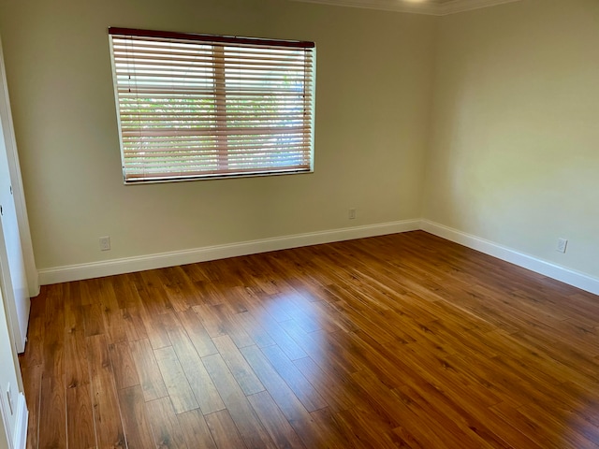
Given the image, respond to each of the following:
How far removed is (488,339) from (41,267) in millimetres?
3392

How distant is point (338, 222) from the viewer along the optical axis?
181 inches

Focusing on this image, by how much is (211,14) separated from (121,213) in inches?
72.2

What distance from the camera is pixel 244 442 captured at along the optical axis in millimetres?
1856

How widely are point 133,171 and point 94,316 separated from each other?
49.4 inches

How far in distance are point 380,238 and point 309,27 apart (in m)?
2.32

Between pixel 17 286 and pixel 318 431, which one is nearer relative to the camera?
pixel 318 431

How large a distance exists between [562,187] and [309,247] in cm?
235

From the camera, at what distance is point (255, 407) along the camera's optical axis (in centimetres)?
208

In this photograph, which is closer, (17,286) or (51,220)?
(17,286)

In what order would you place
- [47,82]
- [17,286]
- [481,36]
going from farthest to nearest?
[481,36] → [47,82] → [17,286]

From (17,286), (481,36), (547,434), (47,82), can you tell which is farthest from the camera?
(481,36)

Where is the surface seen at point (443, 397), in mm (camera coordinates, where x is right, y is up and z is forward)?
(741, -890, 2160)

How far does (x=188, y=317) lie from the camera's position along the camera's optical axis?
9.68 feet

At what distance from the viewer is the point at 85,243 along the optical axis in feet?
11.5

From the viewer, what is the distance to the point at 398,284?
3.53 m

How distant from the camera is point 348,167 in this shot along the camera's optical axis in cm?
444

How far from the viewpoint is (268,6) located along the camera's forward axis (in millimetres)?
3672

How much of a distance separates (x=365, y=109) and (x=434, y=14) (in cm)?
124

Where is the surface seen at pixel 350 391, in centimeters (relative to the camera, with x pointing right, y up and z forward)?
(27, -88, 220)

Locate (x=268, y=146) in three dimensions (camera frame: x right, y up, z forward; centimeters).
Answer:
(-30, 76, 405)

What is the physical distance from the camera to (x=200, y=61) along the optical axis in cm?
356

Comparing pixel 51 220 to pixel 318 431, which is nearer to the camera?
pixel 318 431
